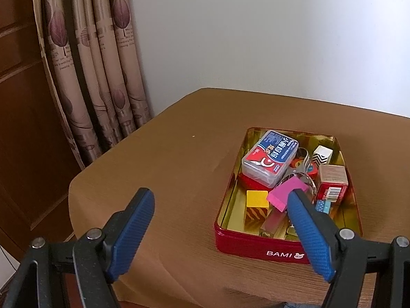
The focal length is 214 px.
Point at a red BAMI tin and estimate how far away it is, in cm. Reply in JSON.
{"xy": [258, 253], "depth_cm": 21.8}
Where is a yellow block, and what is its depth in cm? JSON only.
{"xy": [256, 198], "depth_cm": 27.6}
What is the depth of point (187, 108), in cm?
64.8
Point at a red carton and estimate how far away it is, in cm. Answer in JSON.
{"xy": [331, 181], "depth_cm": 27.5}
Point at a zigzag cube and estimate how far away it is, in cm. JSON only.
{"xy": [322, 155], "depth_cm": 35.5}
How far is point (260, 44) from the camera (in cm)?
64.9
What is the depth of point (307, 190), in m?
0.283
